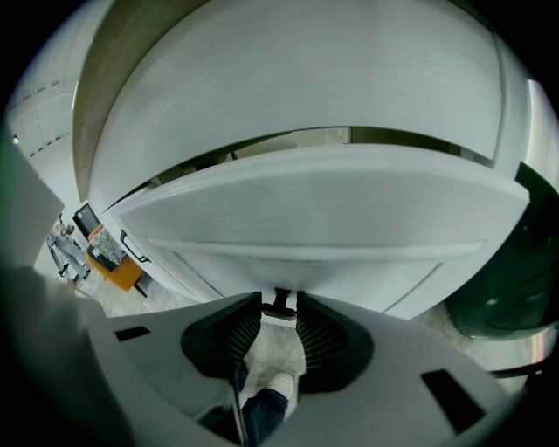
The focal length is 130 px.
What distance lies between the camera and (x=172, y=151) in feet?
0.222

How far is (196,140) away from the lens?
61 mm

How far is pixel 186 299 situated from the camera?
0.624m

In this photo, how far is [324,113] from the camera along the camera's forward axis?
0.142 feet

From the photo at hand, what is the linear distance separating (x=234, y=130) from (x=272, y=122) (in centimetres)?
2.0

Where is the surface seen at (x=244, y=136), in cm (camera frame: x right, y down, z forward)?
(-1.7, -4.6, 5.7)

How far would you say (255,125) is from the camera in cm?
5.2

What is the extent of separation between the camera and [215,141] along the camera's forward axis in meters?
0.061

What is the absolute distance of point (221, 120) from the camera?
0.171 ft

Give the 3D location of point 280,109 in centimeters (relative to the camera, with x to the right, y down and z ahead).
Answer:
(0.1, -5.2, 4.6)

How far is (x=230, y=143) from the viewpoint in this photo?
60 mm

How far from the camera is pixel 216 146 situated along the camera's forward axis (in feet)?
0.205

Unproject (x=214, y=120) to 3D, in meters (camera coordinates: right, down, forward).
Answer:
(-0.034, -0.056, 0.053)
